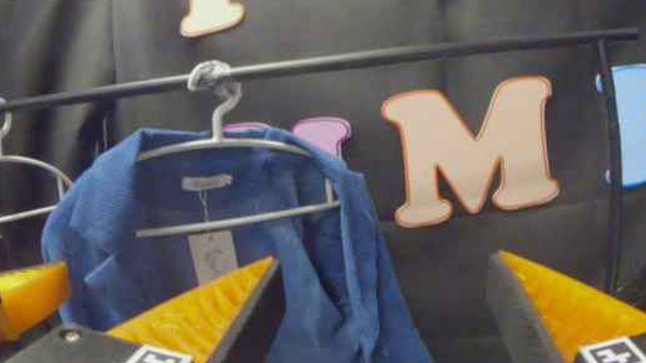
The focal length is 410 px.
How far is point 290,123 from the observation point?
82.7 cm

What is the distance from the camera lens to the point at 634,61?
623 millimetres

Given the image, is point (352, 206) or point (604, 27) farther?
point (604, 27)

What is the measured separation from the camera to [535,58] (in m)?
0.68

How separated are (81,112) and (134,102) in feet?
0.50

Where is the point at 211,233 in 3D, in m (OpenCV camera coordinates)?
(-0.124, 0.069, 0.425)

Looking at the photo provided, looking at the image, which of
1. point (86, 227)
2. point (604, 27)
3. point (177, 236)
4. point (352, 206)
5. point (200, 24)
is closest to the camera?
point (86, 227)

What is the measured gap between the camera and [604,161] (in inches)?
26.94

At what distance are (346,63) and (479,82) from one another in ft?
1.46

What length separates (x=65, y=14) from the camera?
2.501 feet

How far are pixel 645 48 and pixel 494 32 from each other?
1.226ft

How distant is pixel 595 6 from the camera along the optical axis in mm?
628

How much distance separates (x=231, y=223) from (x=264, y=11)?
619 millimetres

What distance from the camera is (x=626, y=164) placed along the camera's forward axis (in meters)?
0.66

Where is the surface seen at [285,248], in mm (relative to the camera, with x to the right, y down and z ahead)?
(-46, 92, 469)

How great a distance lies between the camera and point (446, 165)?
2.483ft

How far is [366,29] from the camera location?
76.7 cm

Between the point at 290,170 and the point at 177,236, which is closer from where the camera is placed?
the point at 177,236

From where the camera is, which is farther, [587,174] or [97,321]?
[587,174]

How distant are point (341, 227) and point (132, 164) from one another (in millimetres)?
251

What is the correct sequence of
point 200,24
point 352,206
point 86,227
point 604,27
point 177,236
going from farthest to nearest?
1. point 200,24
2. point 604,27
3. point 352,206
4. point 177,236
5. point 86,227

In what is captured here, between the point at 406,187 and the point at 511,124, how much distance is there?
0.851 ft

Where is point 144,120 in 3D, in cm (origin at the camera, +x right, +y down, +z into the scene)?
(-45.2, -14.9, 91.0)
